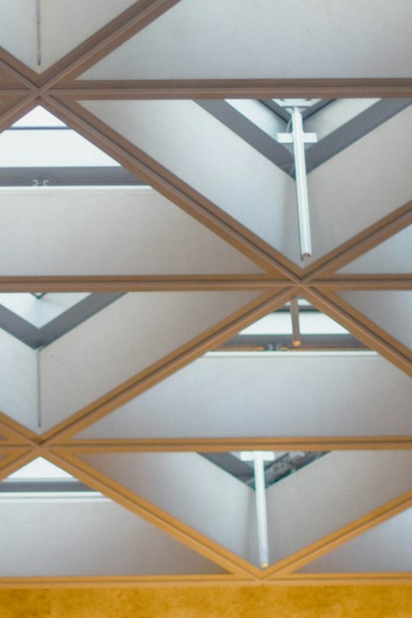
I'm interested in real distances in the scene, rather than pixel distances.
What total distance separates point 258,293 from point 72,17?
14.7 ft

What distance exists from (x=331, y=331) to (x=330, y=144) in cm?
386

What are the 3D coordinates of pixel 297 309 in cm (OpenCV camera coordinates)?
(103, 0, 1667)

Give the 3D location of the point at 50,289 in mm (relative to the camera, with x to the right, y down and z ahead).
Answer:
(-1728, -219, 16446)

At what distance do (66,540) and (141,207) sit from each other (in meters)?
6.75

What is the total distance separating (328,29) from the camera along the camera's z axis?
1423 centimetres

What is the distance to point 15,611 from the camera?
77.7 ft

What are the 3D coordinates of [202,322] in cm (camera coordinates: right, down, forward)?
(-5, 16, 1727)

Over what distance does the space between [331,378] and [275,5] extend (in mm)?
6445

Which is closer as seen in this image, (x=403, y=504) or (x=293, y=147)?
(x=293, y=147)

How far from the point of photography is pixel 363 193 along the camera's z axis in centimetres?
1586

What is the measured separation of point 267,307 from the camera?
17091 mm

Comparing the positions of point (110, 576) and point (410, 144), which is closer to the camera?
point (410, 144)

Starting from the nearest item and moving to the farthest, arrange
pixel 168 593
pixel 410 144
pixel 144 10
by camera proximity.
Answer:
pixel 144 10 < pixel 410 144 < pixel 168 593

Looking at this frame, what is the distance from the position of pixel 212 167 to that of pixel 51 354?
4415 millimetres

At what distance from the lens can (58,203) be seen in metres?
16.6

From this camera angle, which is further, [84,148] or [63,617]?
[63,617]

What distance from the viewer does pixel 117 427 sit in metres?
19.0

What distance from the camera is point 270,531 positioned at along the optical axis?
21.4 metres

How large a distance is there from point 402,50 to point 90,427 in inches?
275

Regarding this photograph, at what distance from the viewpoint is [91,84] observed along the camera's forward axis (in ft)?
46.1

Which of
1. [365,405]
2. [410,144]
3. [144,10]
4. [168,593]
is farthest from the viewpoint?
[168,593]

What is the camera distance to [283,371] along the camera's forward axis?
767 inches
